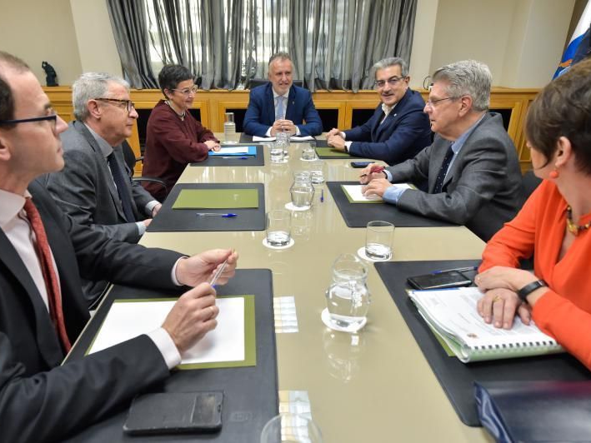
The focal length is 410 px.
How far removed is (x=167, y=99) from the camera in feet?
9.81

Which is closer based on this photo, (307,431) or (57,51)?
(307,431)

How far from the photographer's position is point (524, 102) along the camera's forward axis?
4.86m

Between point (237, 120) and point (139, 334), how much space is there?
4.00m

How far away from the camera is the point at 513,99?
15.9 feet

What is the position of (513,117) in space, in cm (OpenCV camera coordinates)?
(258, -123, 492)

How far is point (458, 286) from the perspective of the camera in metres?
1.16

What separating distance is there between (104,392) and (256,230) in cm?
88

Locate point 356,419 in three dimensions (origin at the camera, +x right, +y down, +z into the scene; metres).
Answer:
(0.11, 0.36, 0.74)

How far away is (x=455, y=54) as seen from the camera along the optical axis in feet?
16.6

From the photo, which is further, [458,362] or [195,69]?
[195,69]

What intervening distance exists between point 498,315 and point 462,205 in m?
0.79

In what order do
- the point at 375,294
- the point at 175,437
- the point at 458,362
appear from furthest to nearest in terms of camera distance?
the point at 375,294 → the point at 458,362 → the point at 175,437

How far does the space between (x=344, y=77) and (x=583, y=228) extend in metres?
4.07

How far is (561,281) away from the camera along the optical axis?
1.09 metres

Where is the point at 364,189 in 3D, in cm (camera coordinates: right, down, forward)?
(32, -15, 191)

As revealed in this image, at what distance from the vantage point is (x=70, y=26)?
4.48m

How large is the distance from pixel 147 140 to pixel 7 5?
3.00m

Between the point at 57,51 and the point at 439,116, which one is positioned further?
the point at 57,51

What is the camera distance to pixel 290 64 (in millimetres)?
3584

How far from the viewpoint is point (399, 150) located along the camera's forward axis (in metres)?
2.85

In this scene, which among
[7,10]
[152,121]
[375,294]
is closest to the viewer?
[375,294]

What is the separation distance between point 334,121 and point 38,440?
4631 mm
